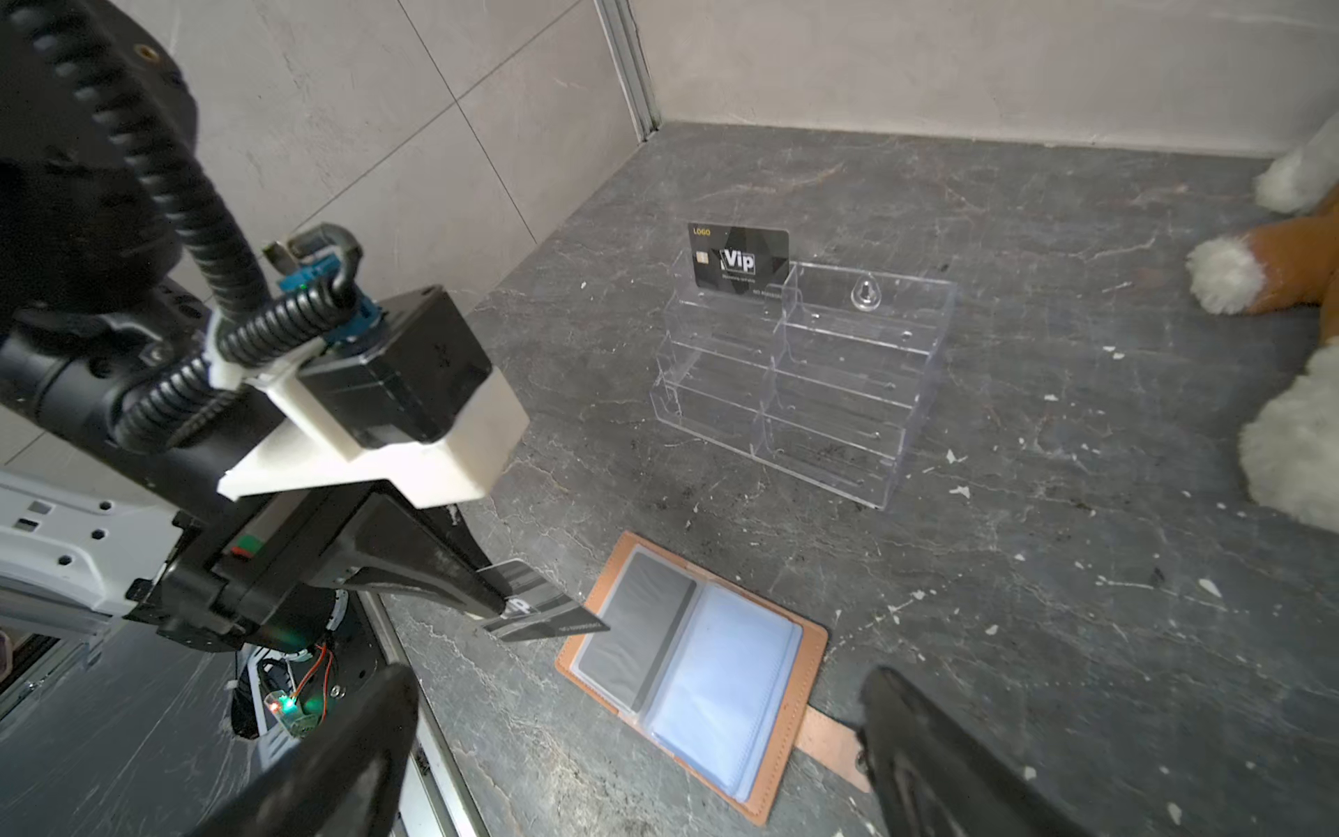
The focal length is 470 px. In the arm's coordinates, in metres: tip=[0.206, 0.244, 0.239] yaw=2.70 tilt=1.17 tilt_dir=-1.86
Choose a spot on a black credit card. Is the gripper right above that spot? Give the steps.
Black credit card: pixel (741, 257)
Going straight down, the gripper lands at: (773, 771)
Error right in the picture ≈ 0.043 m (as if seen from straight overhead; perspective puts the point's pixel left of the landing spot)
Error up in the picture ≈ 0.291 m
Picture right, in the arm's axes = (cos(yaw), sin(yaw)) = (cos(2.70), sin(2.70)) = (-0.904, 0.427)
Picture up, in the arm's axes = (-sin(yaw), cos(yaw)) = (-0.427, -0.904)
Move = error right * picture right + error up * picture up = 0.043 * (-0.904, 0.427) + 0.291 * (-0.427, -0.904) = (-0.163, -0.245) m
New position = tip + move = (0.206, 0.244) + (-0.163, -0.245) = (0.043, -0.001) m
Distance to move = sqrt((-0.163)^2 + (-0.245)^2) = 0.294 m
Lined up (within 0.02 m)? 0.294 >= 0.02, so no
